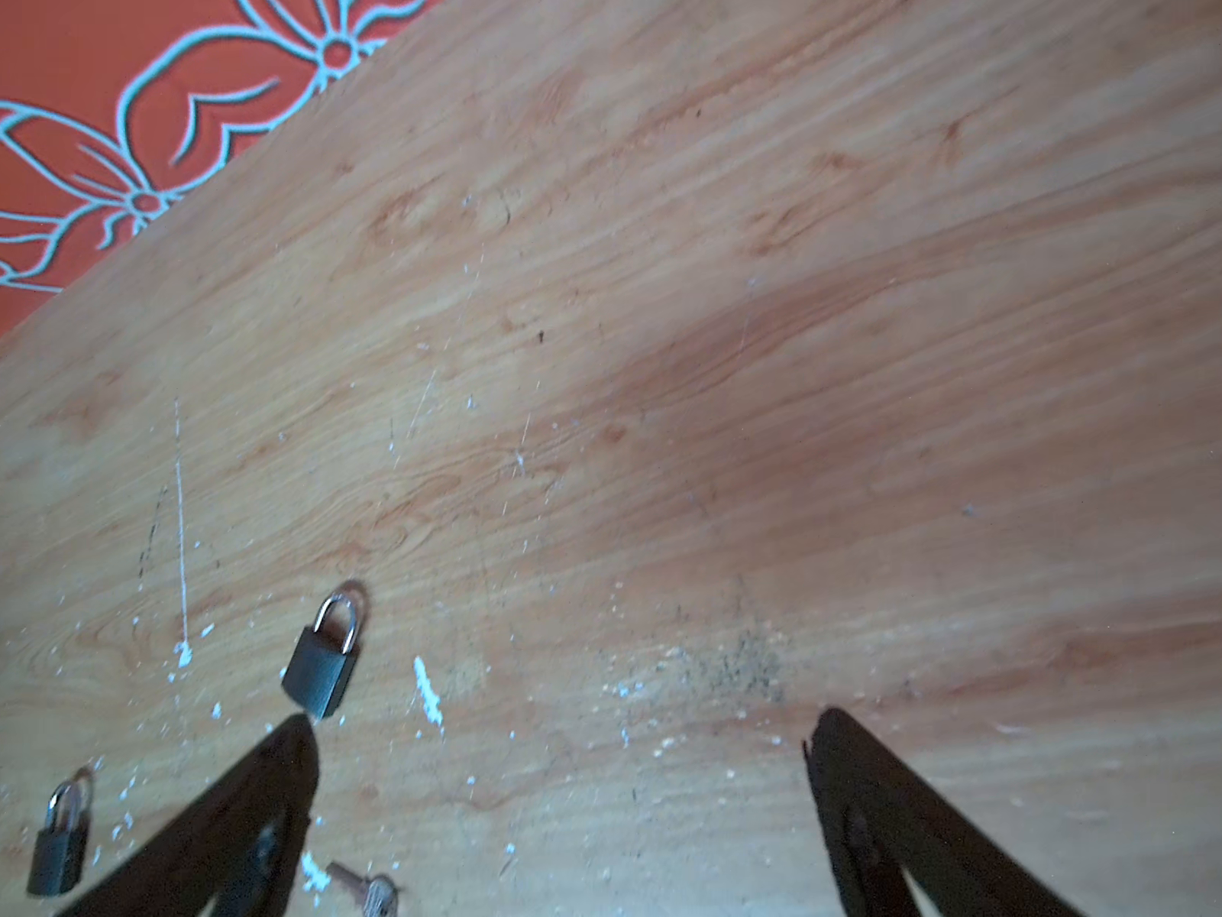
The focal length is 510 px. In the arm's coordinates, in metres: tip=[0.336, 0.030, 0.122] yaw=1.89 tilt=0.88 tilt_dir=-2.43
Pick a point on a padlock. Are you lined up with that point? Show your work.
Padlock: pixel (317, 676)
Going straight down, the gripper lands at: (690, 682)
Error right in the image ≈ -0.172 m
Error up in the image ≈ -0.001 m
Image right, in the arm's axes = (cos(yaw), sin(yaw)) = (cos(1.89), sin(1.89)) = (-0.314, 0.949)
Image up, in the arm's axes = (-sin(yaw), cos(yaw)) = (-0.949, -0.314)
Move = error right × image right + error up × image up = -0.172 × (-0.314, 0.949) + (-0.001) × (-0.949, -0.314) = (0.055, -0.163) m
Target = tip + move = (0.336, 0.030) + (0.055, -0.163) = (0.391, -0.133) m
Distance to move = √(0.055² + (-0.163)²) = 0.172 m
Lined up (within 0.02 m)? 0.172 ≥ 0.02, so no
